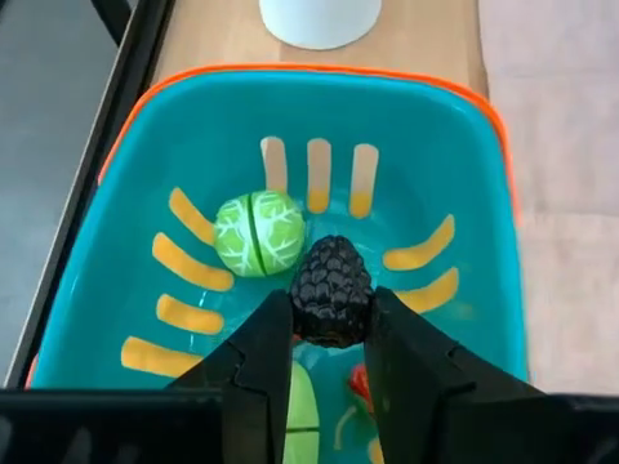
Looking at pixel (225, 48) and the glossy plastic tupperware at (119, 212), what sits nearer the lens is the glossy plastic tupperware at (119, 212).
Pixel (592, 106) lies at roughly 11.3 inches from the camera.
The distance from the camera to pixel (414, 187) is 9.2 inches.
Depth comparison of pixel (533, 401) and pixel (378, 143): the farther is pixel (378, 143).
